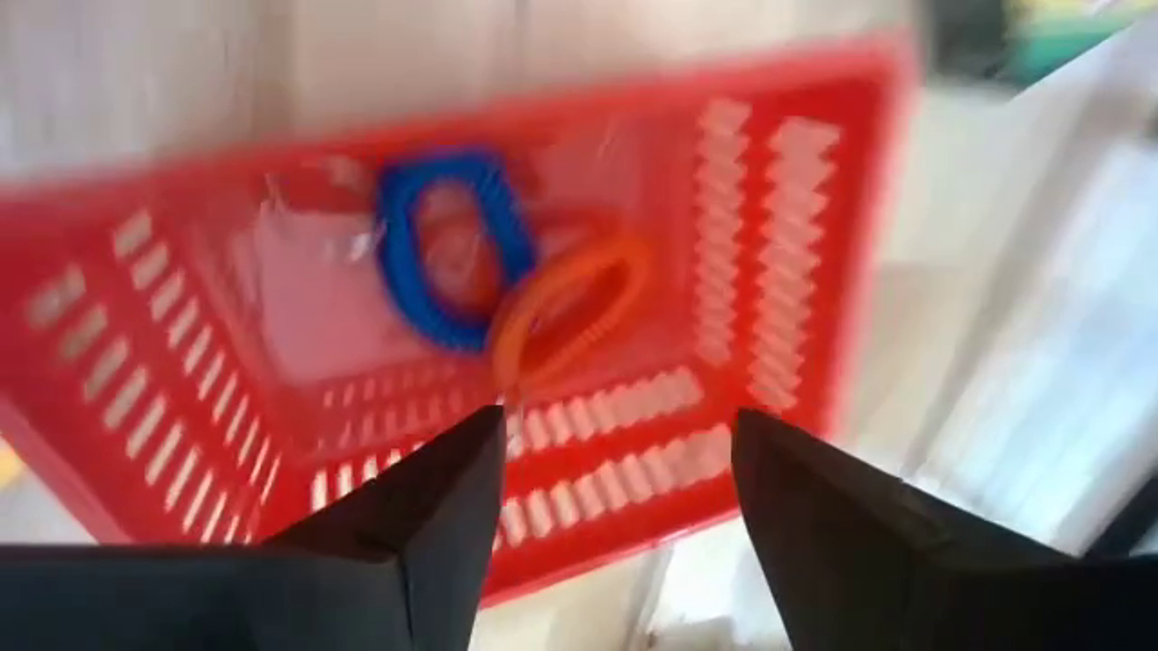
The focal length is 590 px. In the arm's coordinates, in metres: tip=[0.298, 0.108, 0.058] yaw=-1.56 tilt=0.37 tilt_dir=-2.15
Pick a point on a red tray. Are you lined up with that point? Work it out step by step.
Red tray: at (797, 237)
Going straight down, the gripper lands at: (552, 294)
Error right in the picture ≈ 0.050 m
Error up in the picture ≈ 0.020 m
Picture right, in the arm's axes = (cos(yaw), sin(yaw)) = (cos(-1.56), sin(-1.56)) = (0.011, -1.000)
Picture up, in the arm's axes = (-sin(yaw), cos(yaw)) = (1.000, 0.011)
Move = error right × picture right + error up × picture up = 0.050 × (0.011, -1.000) + 0.020 × (1.000, 0.011) = (0.021, -0.050) m
Target = tip + move = (0.298, 0.108) + (0.021, -0.050) = (0.319, 0.058) m
Distance to move = √(0.021² + (-0.050)²) = 0.054 m
Lined up (within 0.02 m)? 0.054 ≥ 0.02, so no
